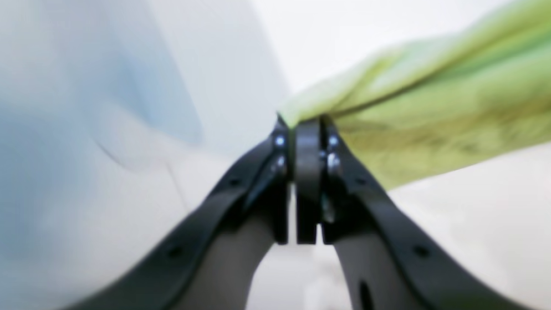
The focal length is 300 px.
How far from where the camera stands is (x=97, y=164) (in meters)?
0.360

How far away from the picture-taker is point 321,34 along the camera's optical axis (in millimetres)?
328

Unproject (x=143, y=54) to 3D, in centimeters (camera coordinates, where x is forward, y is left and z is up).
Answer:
(38.0, 16.0, 12.3)

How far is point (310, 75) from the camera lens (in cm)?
33.6

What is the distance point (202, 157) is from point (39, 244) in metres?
0.199

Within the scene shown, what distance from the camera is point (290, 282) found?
35.1 cm

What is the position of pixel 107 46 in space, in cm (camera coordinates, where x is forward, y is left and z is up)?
(36.2, 19.2, 12.4)

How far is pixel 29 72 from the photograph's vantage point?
1.168ft

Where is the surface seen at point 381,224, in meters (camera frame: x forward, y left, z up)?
(0.068, -0.024, -0.016)

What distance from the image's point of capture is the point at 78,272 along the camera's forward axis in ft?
1.172

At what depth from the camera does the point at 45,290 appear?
0.355 m

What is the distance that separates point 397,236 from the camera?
64mm

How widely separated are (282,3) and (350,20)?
0.080 meters

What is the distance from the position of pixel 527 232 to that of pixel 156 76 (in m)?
0.449

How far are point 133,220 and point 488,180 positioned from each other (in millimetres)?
396

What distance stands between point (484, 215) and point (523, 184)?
1.97 inches

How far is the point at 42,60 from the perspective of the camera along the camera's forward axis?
0.356 metres

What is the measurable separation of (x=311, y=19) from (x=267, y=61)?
6.7 centimetres
